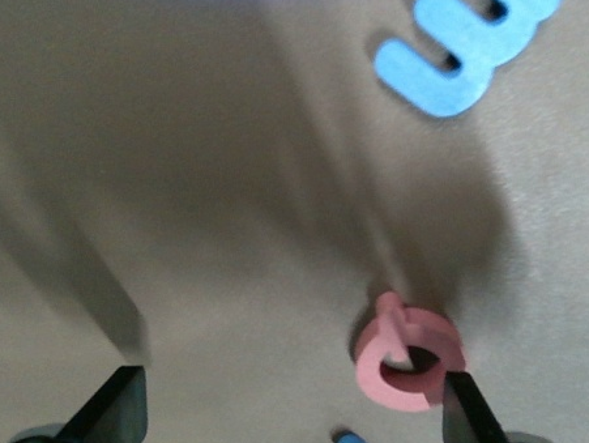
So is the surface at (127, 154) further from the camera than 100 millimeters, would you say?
Yep.

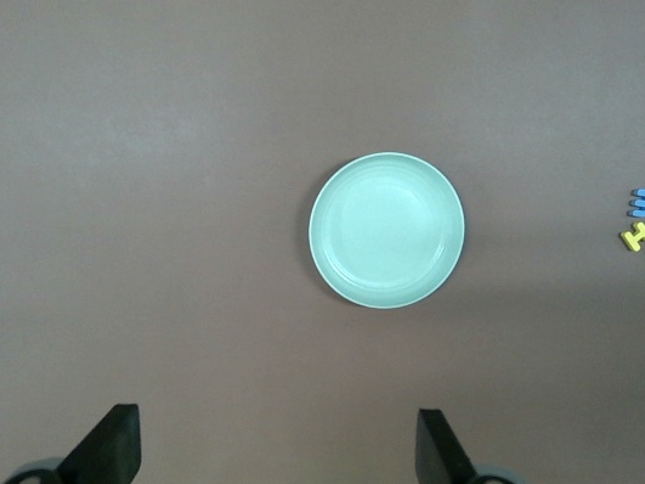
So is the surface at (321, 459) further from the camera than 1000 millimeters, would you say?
Nope.

